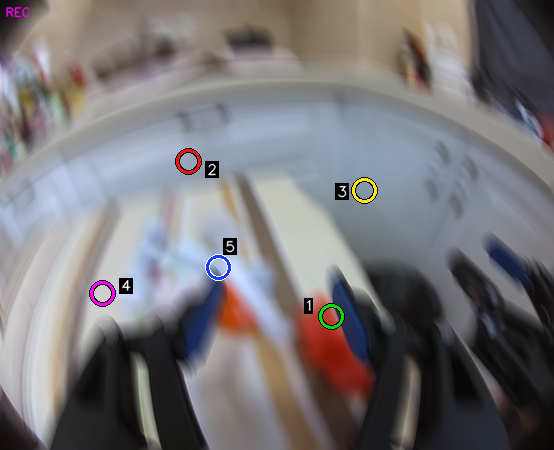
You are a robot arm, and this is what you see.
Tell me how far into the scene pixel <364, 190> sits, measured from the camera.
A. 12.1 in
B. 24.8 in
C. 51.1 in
B
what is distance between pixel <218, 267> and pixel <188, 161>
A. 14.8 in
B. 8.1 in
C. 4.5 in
A
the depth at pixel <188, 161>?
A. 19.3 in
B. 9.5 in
A
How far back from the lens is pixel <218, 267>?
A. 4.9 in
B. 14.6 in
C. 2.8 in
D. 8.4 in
D
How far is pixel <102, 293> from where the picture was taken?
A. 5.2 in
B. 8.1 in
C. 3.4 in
B
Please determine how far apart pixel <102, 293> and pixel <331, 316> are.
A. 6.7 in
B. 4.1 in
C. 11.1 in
C
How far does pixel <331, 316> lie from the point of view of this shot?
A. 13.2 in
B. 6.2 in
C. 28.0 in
B
